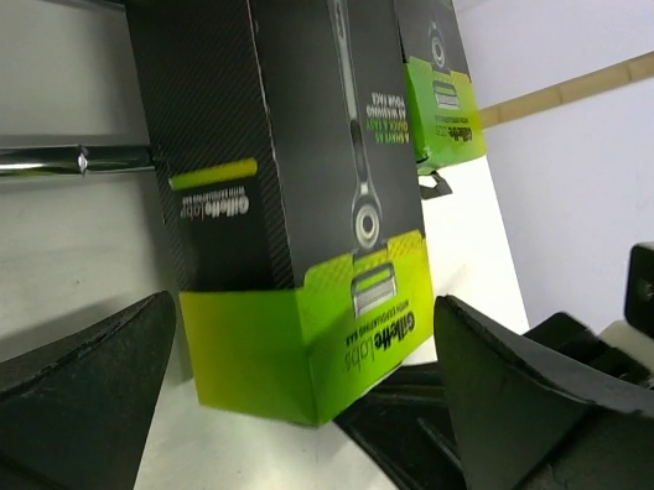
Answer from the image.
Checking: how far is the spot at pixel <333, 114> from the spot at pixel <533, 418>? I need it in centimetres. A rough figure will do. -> About 12 centimetres apart.
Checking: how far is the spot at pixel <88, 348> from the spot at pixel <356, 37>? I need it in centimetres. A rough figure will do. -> About 14 centimetres apart.
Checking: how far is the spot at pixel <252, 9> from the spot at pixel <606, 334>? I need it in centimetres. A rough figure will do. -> About 21 centimetres apart.
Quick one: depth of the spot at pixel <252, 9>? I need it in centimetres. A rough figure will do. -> It's about 14 centimetres away.
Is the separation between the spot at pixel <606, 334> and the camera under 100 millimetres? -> No
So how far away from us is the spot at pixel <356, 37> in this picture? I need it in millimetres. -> 180 millimetres or so.
